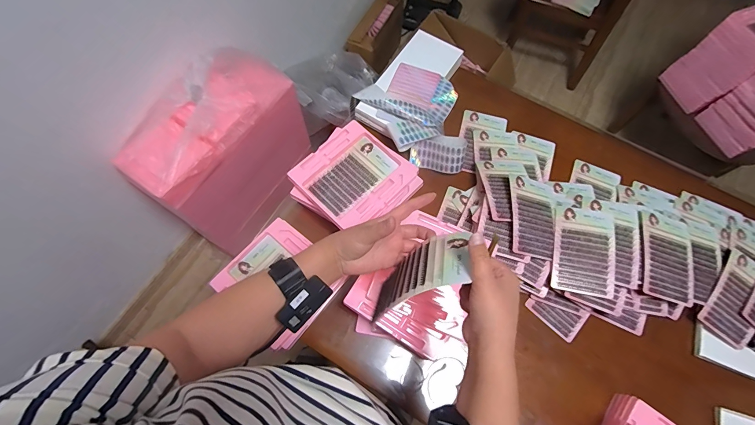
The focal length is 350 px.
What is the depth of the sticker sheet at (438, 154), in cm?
81.2
